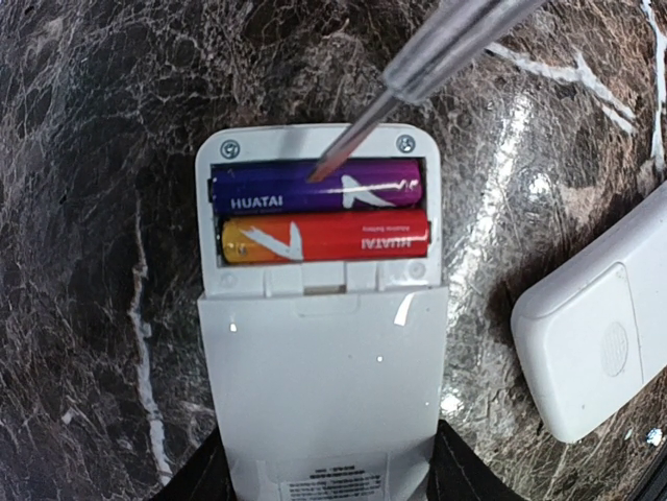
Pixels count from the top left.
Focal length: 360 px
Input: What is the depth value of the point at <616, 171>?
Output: Estimated at 3 inches.
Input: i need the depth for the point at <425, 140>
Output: Its depth is about 3 inches.
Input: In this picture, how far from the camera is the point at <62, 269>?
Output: Its depth is about 4 inches.
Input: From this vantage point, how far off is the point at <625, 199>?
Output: The depth is 3 inches.
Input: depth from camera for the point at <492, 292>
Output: The point at <492, 292> sits about 4 inches away.
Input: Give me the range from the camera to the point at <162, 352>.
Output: 4 inches from the camera.
